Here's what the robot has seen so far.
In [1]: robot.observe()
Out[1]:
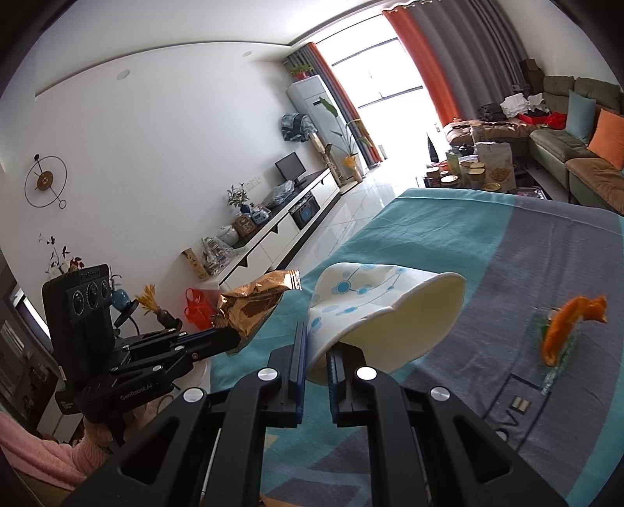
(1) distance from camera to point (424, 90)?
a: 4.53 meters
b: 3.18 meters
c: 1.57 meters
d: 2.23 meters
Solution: d: 2.23 meters
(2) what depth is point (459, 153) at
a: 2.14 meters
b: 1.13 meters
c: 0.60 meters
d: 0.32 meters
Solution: b: 1.13 meters
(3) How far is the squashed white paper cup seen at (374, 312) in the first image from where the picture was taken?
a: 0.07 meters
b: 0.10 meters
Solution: b: 0.10 meters
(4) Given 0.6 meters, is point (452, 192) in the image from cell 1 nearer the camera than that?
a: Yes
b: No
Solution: a: Yes
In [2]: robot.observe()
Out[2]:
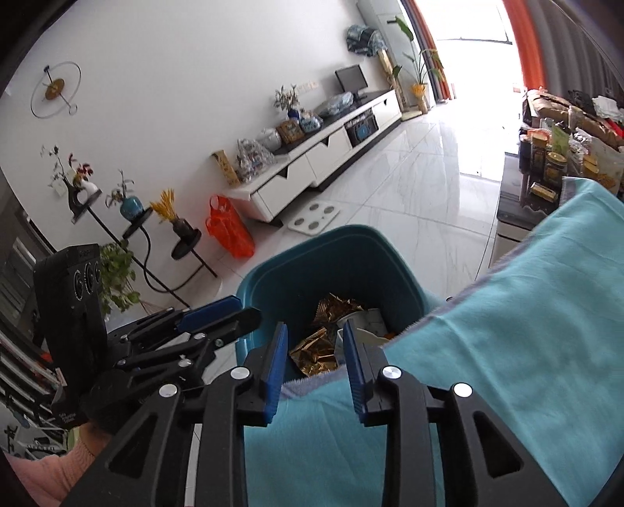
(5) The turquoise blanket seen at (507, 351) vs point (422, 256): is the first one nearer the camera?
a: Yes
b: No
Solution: a: Yes
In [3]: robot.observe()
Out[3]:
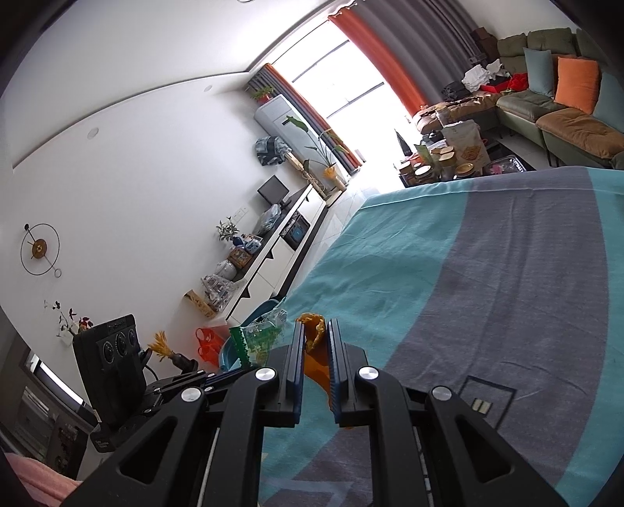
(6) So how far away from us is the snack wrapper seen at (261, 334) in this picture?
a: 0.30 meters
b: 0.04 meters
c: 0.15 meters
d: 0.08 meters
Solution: c: 0.15 meters
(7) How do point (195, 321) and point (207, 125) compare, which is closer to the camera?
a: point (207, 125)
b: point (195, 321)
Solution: b: point (195, 321)
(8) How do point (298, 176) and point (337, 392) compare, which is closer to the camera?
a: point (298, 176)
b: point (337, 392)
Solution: b: point (337, 392)
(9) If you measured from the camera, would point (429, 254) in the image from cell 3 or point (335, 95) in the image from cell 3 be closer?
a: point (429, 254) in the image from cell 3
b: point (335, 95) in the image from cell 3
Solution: a: point (429, 254) in the image from cell 3
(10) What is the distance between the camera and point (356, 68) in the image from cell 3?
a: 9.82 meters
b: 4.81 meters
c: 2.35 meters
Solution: c: 2.35 meters
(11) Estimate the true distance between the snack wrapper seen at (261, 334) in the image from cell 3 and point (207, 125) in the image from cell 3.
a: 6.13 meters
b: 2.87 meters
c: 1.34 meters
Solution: b: 2.87 meters
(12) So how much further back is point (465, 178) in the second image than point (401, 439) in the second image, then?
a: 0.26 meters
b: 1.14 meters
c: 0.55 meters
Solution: b: 1.14 meters
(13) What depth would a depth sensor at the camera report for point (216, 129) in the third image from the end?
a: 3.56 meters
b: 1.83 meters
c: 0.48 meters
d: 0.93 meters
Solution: b: 1.83 meters
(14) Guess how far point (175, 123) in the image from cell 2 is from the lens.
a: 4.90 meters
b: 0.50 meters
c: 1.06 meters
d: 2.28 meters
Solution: c: 1.06 meters
